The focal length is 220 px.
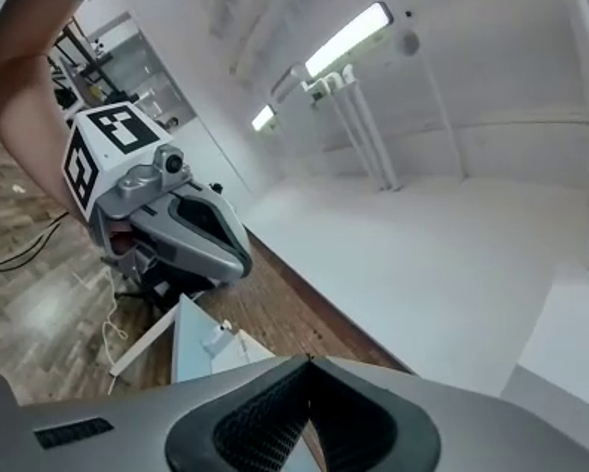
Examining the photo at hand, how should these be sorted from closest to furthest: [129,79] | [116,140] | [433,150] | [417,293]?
[116,140] → [417,293] → [433,150] → [129,79]

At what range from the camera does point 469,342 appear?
80.7 cm

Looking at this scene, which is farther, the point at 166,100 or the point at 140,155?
the point at 166,100

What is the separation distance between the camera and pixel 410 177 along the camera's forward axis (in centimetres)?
231.2

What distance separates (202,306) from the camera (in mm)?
2936

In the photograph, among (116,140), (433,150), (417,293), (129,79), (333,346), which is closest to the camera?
(116,140)

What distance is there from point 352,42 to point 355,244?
1743mm

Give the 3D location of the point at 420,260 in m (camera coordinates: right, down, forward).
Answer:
(0.839, 0.159, 1.368)

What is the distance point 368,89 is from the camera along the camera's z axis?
213.8 cm

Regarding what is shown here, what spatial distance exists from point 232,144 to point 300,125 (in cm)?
196.7

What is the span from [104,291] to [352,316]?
207.2 cm

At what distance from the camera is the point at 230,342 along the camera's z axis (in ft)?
3.32

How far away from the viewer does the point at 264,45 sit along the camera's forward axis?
3103 millimetres

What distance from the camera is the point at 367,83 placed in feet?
6.88

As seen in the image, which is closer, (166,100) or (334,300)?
(334,300)

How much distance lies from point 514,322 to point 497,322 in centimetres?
7.8

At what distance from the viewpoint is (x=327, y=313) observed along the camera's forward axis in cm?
165.1

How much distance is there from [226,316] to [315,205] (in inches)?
73.58

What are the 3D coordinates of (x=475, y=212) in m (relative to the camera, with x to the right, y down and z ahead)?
(1.320, -0.184, 1.369)

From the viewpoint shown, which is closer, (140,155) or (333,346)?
(140,155)

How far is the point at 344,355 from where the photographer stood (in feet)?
4.21

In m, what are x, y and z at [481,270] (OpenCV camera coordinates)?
(1.053, 0.188, 1.031)

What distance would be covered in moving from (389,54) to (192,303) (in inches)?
101.77
